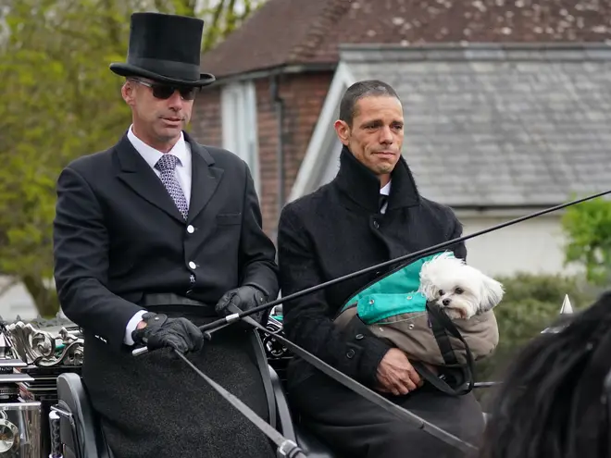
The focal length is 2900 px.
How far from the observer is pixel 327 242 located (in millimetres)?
9641

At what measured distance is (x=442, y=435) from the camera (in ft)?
24.0

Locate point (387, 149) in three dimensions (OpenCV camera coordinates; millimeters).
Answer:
(273, -265, 9656)

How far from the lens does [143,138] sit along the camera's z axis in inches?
385

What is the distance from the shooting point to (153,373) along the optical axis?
30.2 feet

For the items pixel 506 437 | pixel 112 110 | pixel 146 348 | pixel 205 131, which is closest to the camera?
pixel 506 437

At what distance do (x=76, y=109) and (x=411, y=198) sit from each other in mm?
29066

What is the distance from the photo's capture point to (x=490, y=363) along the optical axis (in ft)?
32.6

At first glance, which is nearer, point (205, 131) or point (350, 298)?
point (350, 298)

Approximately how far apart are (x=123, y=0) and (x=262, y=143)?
11.7ft

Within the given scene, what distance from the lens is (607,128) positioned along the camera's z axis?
35.1 meters

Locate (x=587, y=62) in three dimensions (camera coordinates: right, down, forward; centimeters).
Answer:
(362, -214, 3725)

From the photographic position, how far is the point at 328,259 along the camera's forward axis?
961 centimetres

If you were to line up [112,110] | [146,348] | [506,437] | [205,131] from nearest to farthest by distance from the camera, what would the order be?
[506,437]
[146,348]
[112,110]
[205,131]

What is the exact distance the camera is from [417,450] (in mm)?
8703

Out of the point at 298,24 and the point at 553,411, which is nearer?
the point at 553,411

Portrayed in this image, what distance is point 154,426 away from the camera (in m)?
9.05

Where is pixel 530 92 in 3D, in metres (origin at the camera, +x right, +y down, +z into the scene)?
(2.81, -1.69, 36.16)

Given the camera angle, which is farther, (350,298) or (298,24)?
(298,24)

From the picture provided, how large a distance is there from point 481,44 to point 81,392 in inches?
1099

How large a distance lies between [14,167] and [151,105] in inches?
1061

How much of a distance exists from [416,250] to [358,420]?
81 cm

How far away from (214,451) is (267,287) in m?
0.73
